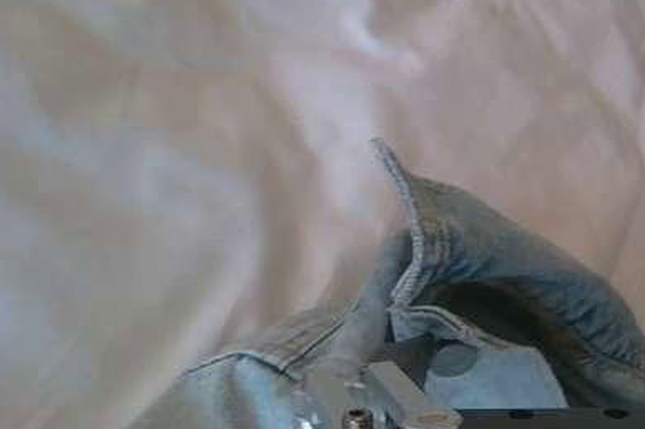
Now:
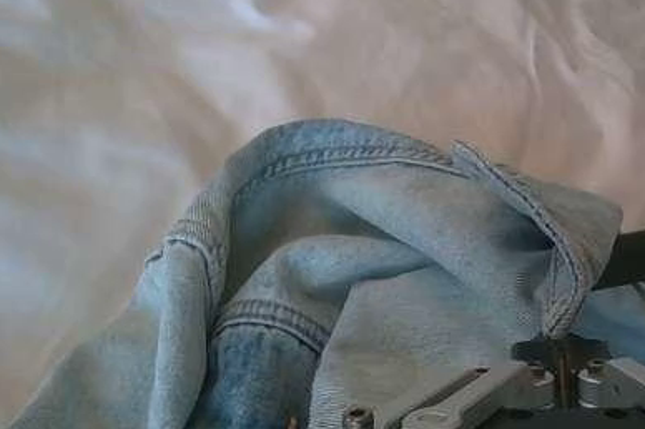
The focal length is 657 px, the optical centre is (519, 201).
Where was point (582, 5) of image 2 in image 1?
out of view
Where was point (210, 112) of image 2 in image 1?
[295, 140]
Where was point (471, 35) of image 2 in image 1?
[586, 98]
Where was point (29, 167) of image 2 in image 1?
[70, 178]
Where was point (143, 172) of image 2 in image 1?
[204, 203]
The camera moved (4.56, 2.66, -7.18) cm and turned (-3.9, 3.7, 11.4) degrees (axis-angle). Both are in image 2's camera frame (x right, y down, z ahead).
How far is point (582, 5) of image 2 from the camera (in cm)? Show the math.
Match in image 1: out of view, so can't triangulate
Depth ≈ 93.1 cm
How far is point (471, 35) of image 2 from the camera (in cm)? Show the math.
Match in image 1: (586, 98)
Lens distortion: small
Without the rotation = (586, 98) rotated by (3.9, -3.7, -11.4) degrees = (518, 45)
Shift in x = 518 − 471 = 47 px
Pixels from centre = 518 − 519 = -1 px
Depth = (focal length × move right − pixels from centre × move ahead) / shift = (657 × 4.56 − (-1) × (-7.18)) / 47 = (2995.92 − 7.18) / 47 = 2988.74 / 47 = 63.6 cm
